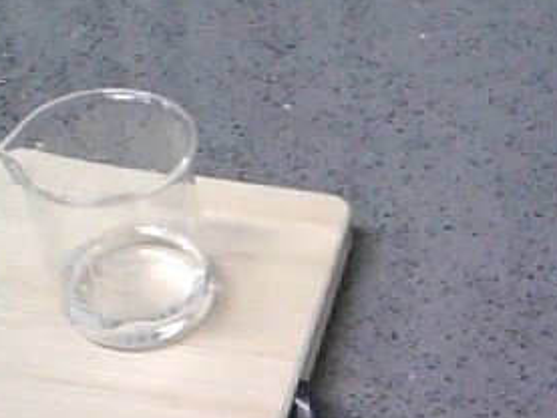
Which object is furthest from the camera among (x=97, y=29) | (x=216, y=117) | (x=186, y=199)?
(x=97, y=29)

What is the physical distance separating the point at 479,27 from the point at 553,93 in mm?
61

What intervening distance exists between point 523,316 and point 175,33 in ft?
0.732

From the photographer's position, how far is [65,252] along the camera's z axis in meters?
0.285

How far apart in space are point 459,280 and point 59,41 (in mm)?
223

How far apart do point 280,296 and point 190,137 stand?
6.1cm

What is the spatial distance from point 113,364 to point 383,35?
0.750ft

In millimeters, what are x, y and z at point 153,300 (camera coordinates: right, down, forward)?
(-36, 27, 296)

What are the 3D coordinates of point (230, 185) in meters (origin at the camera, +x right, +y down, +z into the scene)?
(-0.016, -0.008, 0.351)

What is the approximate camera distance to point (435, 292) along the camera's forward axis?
0.330 m

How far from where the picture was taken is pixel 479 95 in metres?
0.418

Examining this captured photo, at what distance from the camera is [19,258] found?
32.8 centimetres

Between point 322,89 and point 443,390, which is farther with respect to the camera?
point 322,89

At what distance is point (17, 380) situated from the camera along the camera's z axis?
0.946ft

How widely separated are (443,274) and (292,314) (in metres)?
0.064

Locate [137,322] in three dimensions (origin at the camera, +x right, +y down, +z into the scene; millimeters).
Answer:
(-41, 34, 296)

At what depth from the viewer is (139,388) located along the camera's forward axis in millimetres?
284

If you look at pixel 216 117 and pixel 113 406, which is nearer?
pixel 113 406

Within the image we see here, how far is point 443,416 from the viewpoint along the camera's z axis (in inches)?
11.41

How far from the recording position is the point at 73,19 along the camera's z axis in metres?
0.474

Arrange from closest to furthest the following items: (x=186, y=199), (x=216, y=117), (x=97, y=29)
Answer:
(x=186, y=199)
(x=216, y=117)
(x=97, y=29)

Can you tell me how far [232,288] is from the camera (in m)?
0.312

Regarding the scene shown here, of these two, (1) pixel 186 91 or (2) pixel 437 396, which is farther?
(1) pixel 186 91
